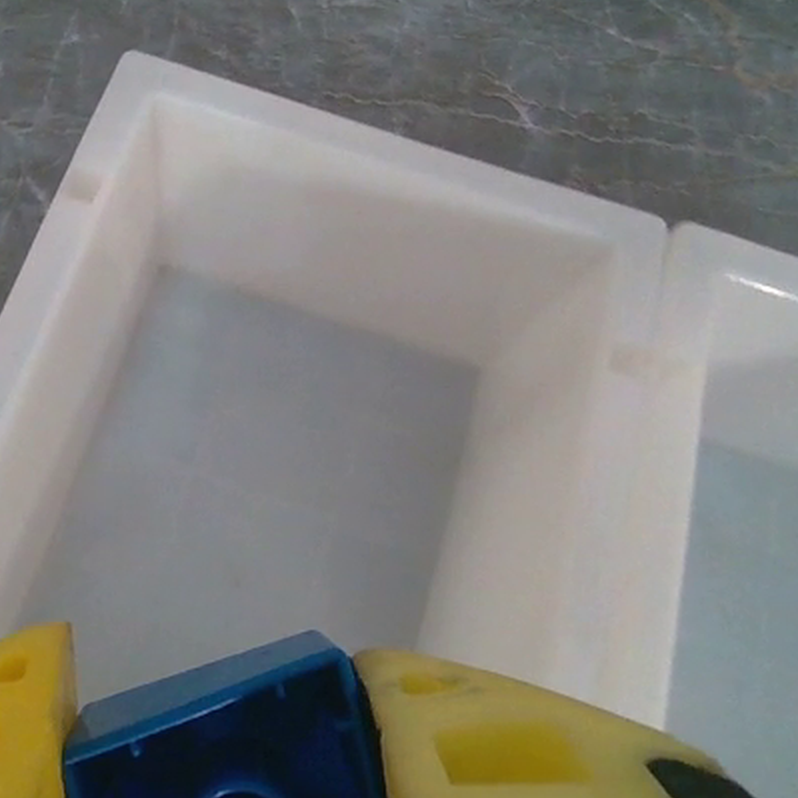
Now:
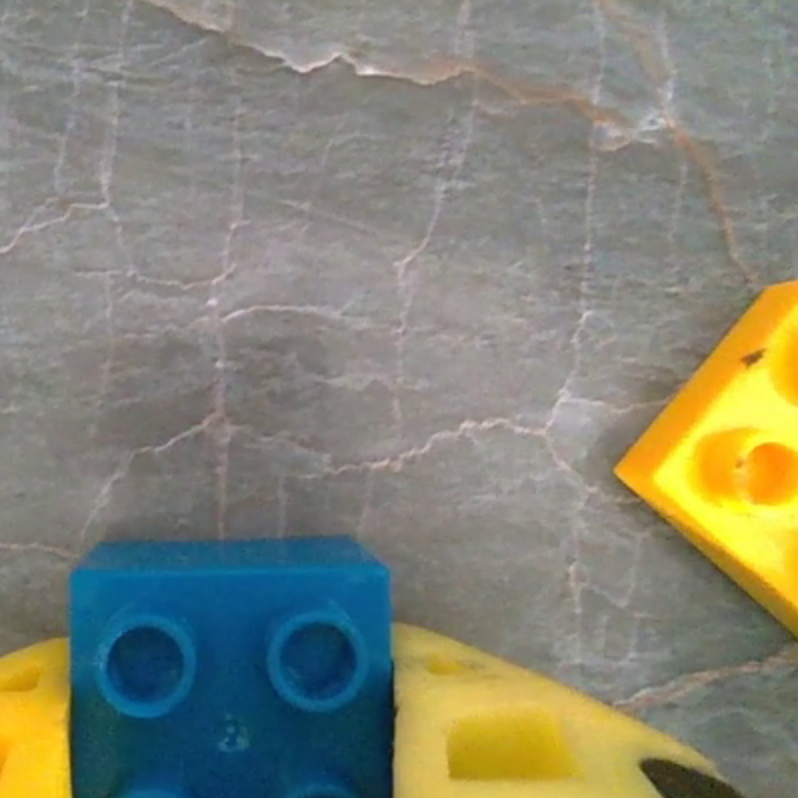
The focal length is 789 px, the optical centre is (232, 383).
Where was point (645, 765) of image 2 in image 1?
on the gripper
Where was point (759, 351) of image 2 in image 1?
out of view
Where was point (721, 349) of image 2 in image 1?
out of view
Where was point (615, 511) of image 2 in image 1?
out of view
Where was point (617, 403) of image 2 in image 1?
out of view
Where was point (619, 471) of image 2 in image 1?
out of view
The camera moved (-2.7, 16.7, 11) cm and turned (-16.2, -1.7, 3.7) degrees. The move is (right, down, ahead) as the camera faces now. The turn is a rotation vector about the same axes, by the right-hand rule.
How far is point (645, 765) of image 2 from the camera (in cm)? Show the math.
In image 1: it moves with the camera, so can't triangulate
Depth ≈ 6.1 cm
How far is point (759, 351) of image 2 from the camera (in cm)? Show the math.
In image 1: out of view, so can't triangulate
Depth ≈ 9.1 cm
